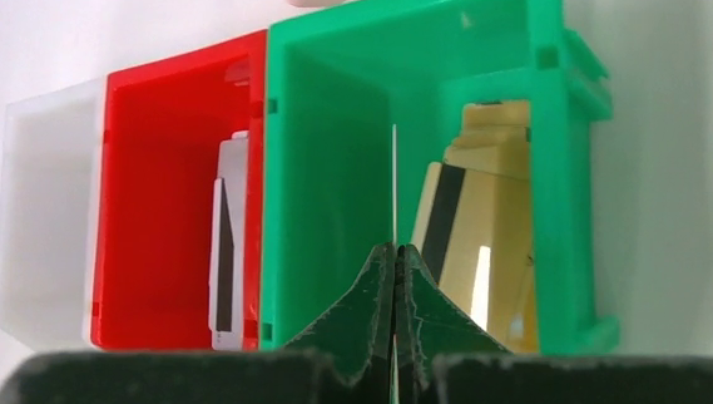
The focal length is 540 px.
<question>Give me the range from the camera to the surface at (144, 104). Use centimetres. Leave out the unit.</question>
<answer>29.4</answer>
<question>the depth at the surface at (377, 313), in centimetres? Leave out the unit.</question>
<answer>9.6</answer>
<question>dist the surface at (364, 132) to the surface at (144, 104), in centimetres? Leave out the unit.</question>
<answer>12.4</answer>
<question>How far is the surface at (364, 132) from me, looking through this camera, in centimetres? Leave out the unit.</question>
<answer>25.1</answer>
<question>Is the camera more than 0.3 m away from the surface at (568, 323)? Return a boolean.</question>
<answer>False</answer>
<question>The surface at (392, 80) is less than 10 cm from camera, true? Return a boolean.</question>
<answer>False</answer>
